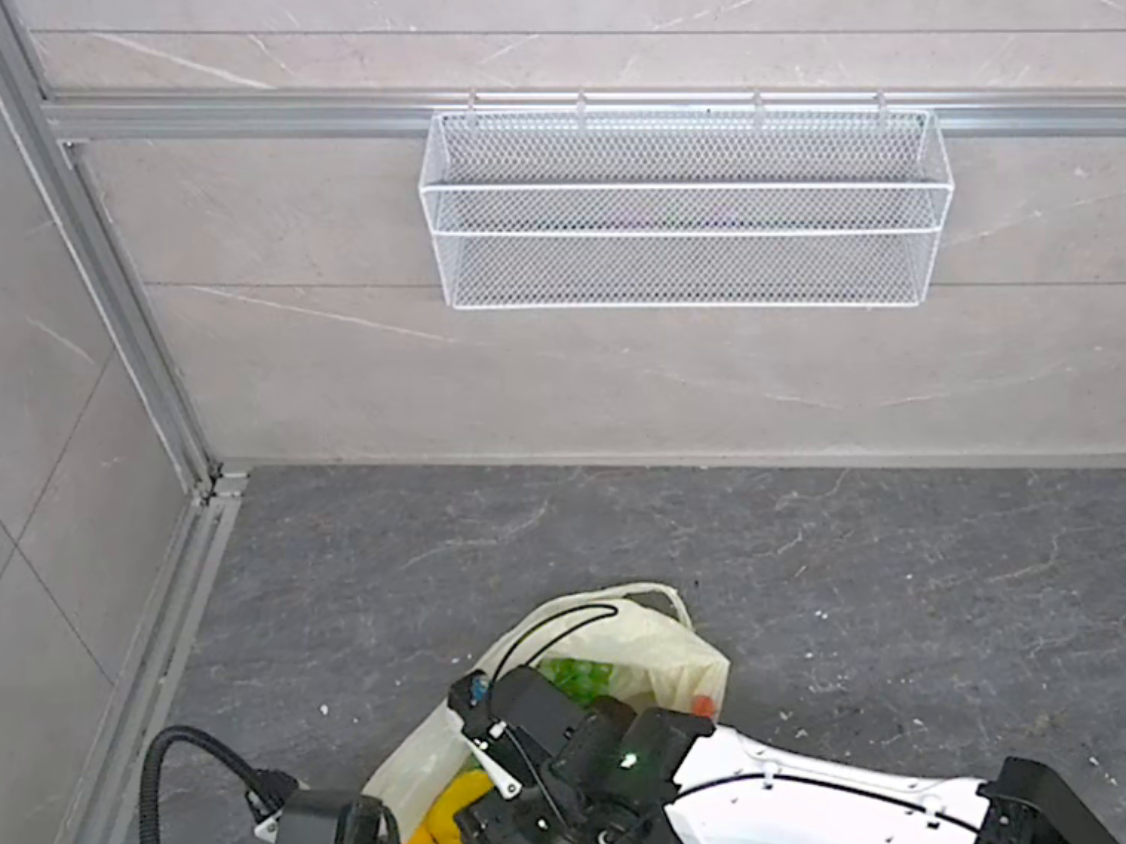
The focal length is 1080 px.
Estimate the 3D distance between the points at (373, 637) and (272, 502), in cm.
23.4
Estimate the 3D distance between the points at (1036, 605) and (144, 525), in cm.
95.3
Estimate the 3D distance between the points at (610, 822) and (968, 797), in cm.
20.9
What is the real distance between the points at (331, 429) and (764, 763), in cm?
79.9
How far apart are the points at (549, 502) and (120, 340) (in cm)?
46.3
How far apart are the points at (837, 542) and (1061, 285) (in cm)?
34.3
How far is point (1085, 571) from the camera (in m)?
1.143
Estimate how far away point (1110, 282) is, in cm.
108.7
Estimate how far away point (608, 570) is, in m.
1.138
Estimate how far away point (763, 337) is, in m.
1.141
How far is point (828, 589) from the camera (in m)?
1.123
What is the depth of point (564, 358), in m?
1.161
